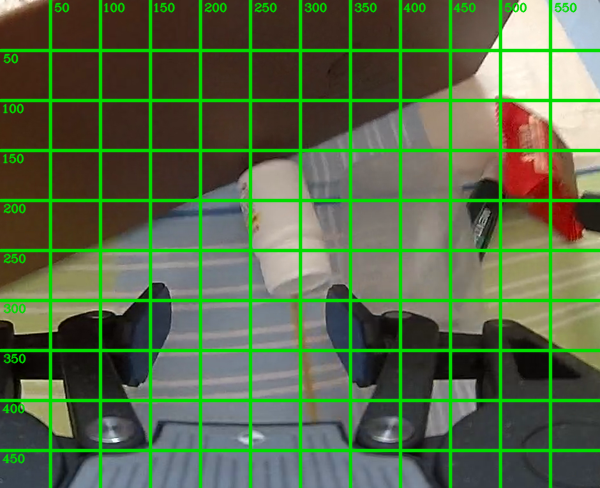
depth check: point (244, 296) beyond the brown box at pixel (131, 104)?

yes

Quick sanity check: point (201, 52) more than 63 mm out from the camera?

yes

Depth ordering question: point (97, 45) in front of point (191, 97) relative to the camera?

yes

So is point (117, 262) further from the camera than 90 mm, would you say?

yes

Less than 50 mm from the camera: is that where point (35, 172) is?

no

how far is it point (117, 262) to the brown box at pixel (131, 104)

84 mm

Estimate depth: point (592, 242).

218 mm

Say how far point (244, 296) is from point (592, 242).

181 mm

